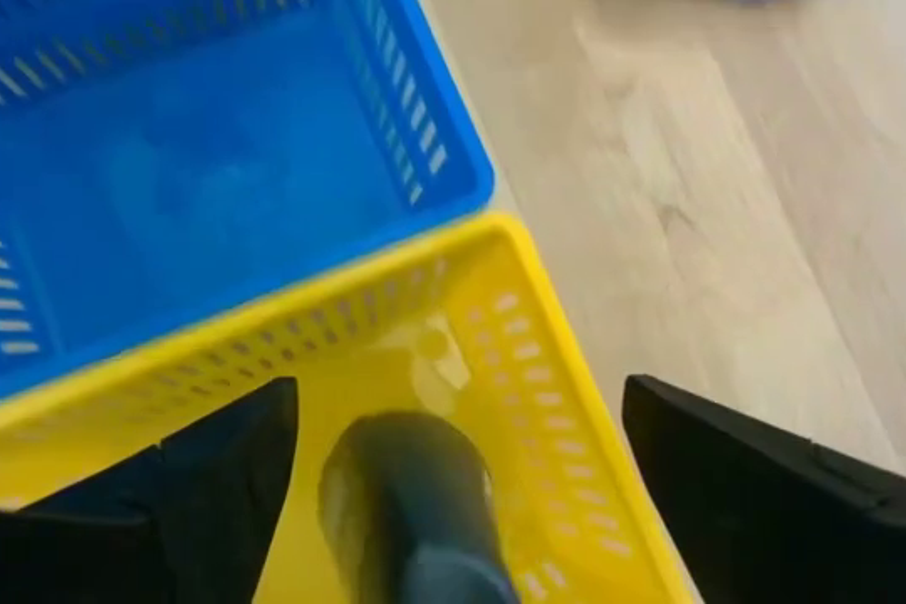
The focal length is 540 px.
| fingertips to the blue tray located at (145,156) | 14.4 centimetres |
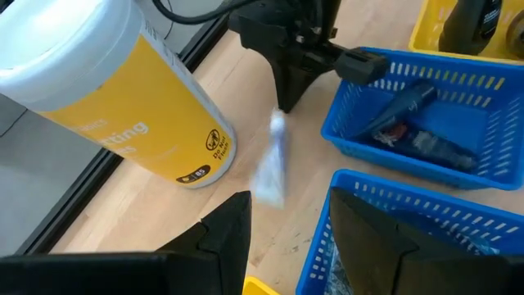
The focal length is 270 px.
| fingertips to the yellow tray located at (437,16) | 30.6 centimetres |
